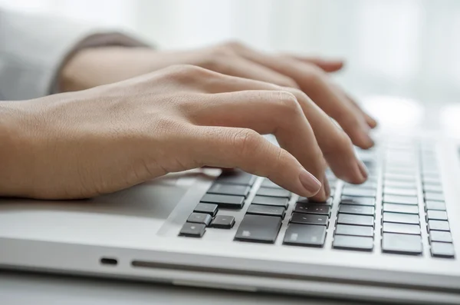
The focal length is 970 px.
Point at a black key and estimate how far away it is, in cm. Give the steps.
Location: (258, 229)
Opposite edges: (236, 232), (280, 226)
Size in the image = √((280 - 236)² + (232 - 226)²) = 44 px
Real size ≈ 1.7 cm
Distance from the camera = focal length · real size / size in the image = 970 · 1.7 / 44 = 37.5 cm
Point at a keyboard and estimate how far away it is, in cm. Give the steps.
Location: (356, 210)
Opposite edges: (190, 214), (445, 205)
Size in the image = √((445 - 190)² + (214 - 205)²) = 255 px
Real size ≈ 10.2 cm
Distance from the camera = focal length · real size / size in the image = 970 · 10.2 / 255 = 38.8 cm
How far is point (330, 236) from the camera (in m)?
0.361
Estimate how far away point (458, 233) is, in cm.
36.9
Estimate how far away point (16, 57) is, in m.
0.524
